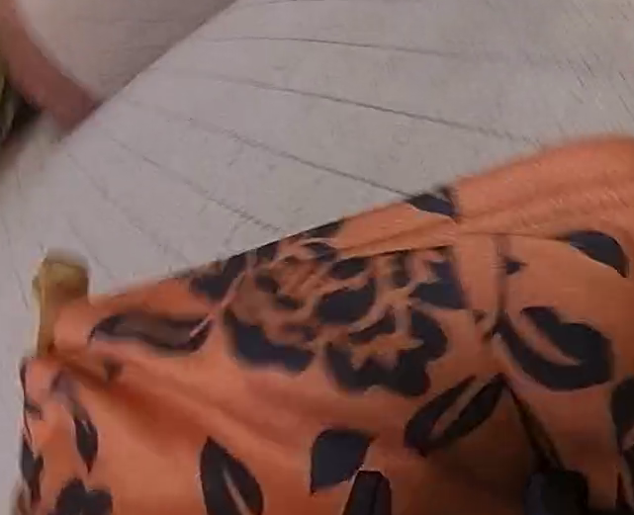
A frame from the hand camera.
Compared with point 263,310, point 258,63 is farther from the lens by 8.1 inches.
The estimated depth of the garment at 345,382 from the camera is 5.2 inches.
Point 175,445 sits 6.5 inches from the camera.
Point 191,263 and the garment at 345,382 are 6.8 inches apart.
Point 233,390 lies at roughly 6.0 inches from the camera.
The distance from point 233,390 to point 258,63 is 10.1 inches.
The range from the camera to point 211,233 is 11.4 inches.
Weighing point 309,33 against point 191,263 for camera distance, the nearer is point 191,263.
